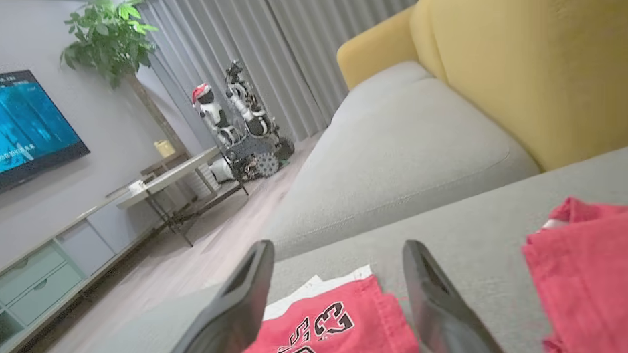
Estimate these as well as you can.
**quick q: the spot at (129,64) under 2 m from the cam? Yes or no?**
no

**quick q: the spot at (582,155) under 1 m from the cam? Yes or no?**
yes

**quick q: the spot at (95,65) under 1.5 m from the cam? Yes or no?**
no

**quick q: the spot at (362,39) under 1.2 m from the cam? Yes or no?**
no

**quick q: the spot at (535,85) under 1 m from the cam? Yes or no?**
yes

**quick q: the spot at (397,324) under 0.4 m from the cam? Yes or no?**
yes

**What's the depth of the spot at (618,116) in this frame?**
0.413 m

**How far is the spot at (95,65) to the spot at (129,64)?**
0.266 m

